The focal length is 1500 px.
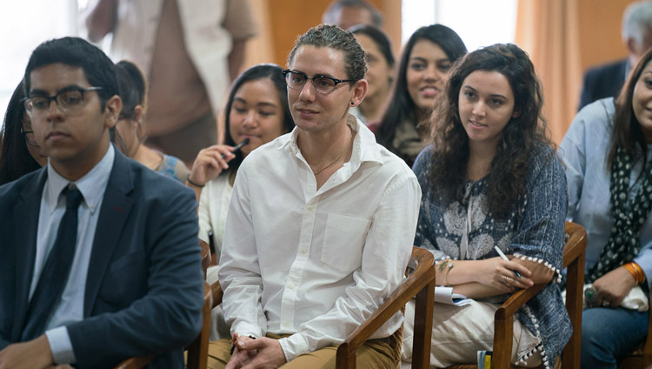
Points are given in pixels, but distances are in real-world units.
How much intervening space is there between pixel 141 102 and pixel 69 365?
12.3 feet

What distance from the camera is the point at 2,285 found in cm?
308

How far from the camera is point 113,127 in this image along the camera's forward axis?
314 centimetres

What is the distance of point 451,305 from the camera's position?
452 centimetres

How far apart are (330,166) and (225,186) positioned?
1.49m

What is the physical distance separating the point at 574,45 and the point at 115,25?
3.53 m

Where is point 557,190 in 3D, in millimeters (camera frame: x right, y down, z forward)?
(712, 17, 4602)

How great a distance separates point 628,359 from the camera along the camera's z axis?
16.7 feet

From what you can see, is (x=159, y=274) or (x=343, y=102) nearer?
(x=159, y=274)

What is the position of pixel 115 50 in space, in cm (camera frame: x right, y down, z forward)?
(-129, -82, 915)

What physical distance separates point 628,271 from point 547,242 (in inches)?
32.4

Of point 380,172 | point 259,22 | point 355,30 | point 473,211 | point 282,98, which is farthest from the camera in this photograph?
point 259,22

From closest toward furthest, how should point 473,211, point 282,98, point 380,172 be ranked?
point 380,172 → point 473,211 → point 282,98

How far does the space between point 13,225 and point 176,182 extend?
353 millimetres

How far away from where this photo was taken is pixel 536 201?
459 centimetres

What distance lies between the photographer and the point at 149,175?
3.13 metres

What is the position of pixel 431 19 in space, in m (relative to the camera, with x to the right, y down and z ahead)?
(0.78, -1.21, 11.03)

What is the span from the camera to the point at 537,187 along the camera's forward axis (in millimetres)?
4629

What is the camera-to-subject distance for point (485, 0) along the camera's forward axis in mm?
11164

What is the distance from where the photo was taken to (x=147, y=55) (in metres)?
9.27

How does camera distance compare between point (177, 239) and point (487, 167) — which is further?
point (487, 167)

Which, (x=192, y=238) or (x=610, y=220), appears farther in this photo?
(x=610, y=220)

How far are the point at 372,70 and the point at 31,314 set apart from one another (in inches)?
188
